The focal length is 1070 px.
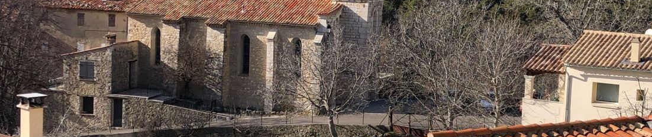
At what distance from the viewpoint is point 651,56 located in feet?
89.2

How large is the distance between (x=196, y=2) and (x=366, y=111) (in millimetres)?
7818

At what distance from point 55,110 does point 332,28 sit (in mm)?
10478

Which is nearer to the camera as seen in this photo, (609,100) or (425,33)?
(609,100)

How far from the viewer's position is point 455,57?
36.7m

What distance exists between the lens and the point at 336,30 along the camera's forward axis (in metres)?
37.4

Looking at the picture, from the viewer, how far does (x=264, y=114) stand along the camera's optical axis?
127 feet

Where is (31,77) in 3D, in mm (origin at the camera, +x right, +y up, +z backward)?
(-9753, -284, -35536)

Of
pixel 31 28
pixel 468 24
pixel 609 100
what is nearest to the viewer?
pixel 609 100

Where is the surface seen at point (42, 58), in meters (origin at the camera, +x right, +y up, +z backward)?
(-10.26, 0.38, -38.85)

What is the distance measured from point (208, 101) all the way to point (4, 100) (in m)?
8.01

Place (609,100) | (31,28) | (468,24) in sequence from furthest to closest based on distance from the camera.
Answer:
1. (468,24)
2. (31,28)
3. (609,100)

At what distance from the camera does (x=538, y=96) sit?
34515mm

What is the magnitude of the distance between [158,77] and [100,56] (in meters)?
2.88

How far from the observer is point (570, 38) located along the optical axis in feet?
135

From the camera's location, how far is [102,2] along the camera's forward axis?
1678 inches

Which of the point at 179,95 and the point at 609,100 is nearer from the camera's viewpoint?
the point at 609,100

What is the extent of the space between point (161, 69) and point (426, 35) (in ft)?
34.2

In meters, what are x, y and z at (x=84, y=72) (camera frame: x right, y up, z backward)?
(-8.74, -0.14, -38.74)

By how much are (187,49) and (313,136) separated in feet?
22.2

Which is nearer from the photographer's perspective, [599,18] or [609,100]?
[609,100]

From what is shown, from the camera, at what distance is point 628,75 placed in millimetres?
26782

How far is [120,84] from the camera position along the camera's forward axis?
1542 inches
